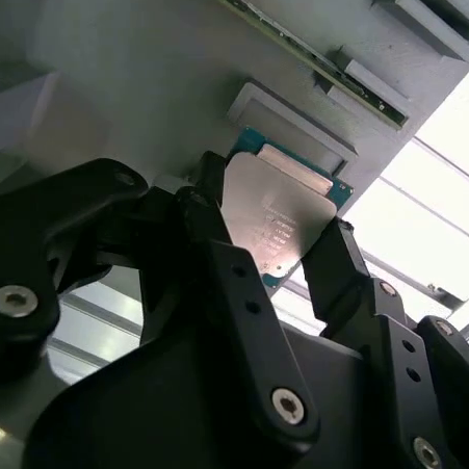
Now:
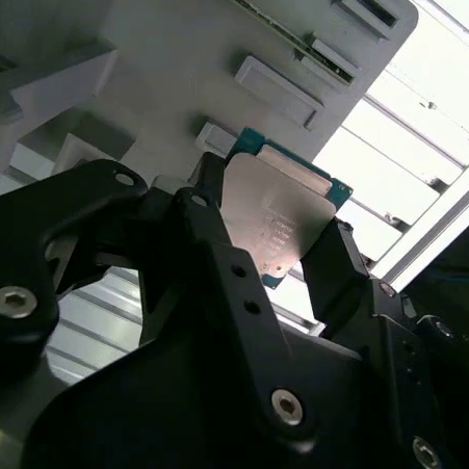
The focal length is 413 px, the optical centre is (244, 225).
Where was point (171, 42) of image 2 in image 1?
[133, 62]
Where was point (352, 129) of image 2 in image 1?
[393, 181]
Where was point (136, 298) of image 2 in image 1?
hidden
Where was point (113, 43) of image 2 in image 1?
[48, 64]
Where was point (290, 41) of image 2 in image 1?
[311, 62]
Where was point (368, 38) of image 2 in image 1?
[426, 56]
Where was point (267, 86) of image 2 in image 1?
[275, 127]
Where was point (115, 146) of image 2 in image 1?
hidden
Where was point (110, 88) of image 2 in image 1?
[50, 128]
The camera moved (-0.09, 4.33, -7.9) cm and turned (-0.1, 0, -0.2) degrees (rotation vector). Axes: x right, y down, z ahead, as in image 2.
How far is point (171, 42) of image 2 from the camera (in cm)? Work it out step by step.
Match in image 1: (133, 62)
Lens distortion: small
With the camera's turn undone = (133, 62) rotated by (0.1, 0, 0.2) degrees = (133, 61)
Disparity in x = 133 - 171 = -38 px
Pixels from centre = 133 - 244 = -111 px
Depth = (focal length * move right - pixels from centre * move ahead) / disparity = (413 * (-0.09) - (-111) * (-7.9)) / (-38) = (-37.17 - 876.9) / (-38) = -914.07 / (-38) = 24.1 cm
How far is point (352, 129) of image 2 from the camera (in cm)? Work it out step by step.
Match in image 1: (393, 181)
Lens distortion: small
With the camera's turn undone = (393, 181) rotated by (0.1, 0, 0.2) degrees = (393, 181)
Disparity in y = 181 - 129 = 52 px
Pixels from centre = 181 - 225 = -44 px
Depth = (focal length * move down - pixels from centre * move ahead) / disparity = (413 * 4.33 - (-44) * (-7.9)) / 52 = (1788.29 - 347.6) / 52 = 1440.69 / 52 = 27.7 cm
